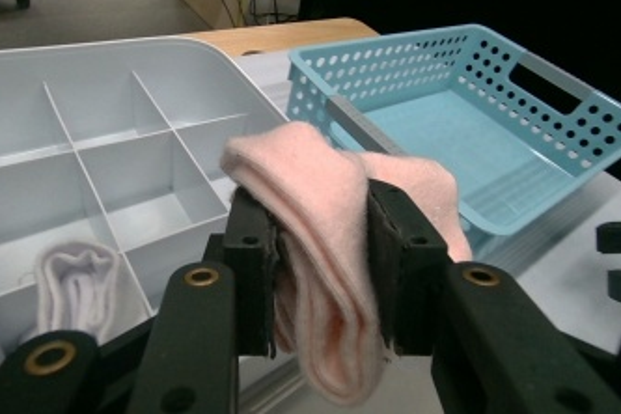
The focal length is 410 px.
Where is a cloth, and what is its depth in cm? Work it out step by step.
Location: (77, 267)
Edges: (38, 288), (116, 294)
Span in pixels = sqrt((116 - 38)^2 + (294 - 288)^2) = 78 px
Real span ≈ 2.9 cm
Depth = focal length * real span / span in pixels = 410 * 2.9 / 78 = 15.2 cm
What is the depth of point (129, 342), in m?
0.065
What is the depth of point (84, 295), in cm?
16.0
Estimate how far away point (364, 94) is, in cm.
42.0
